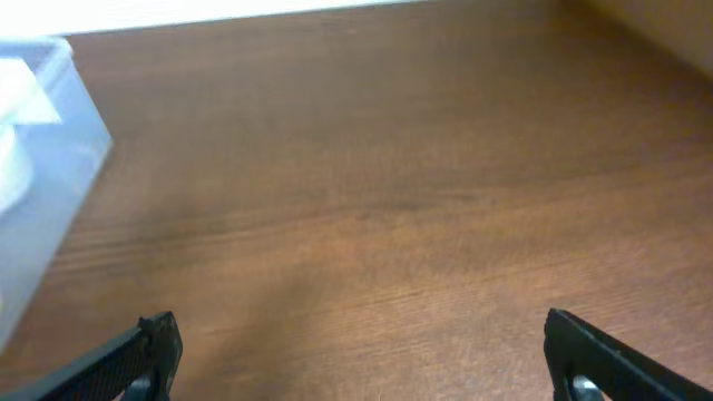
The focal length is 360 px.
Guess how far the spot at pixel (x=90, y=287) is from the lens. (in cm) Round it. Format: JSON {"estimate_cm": 26}
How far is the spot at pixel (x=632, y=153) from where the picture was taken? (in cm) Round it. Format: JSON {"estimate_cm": 35}
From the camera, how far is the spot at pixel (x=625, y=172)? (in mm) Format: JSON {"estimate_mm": 335}
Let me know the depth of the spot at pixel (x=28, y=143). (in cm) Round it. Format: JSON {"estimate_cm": 24}
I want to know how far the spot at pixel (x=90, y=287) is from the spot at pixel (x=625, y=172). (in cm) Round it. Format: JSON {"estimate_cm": 46}
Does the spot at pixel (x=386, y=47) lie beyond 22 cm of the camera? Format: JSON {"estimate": true}
